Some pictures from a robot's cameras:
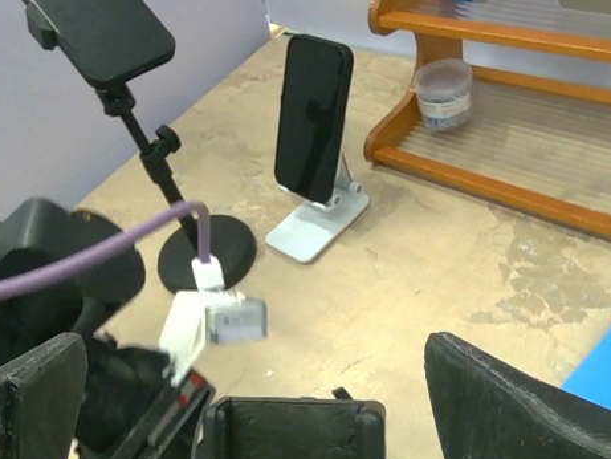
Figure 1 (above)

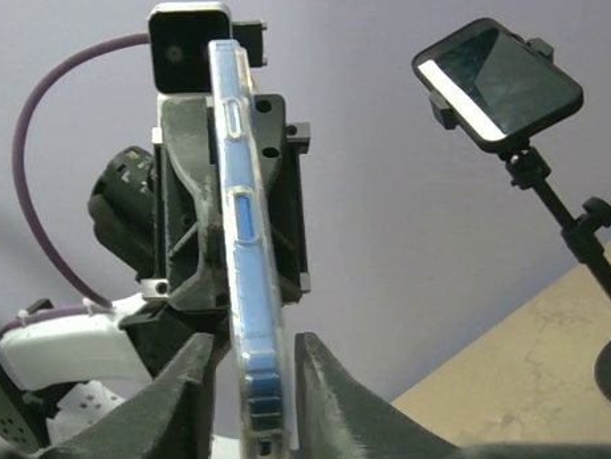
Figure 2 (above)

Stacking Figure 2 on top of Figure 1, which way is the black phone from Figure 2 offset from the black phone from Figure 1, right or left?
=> right
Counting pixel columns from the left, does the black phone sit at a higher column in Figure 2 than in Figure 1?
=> yes
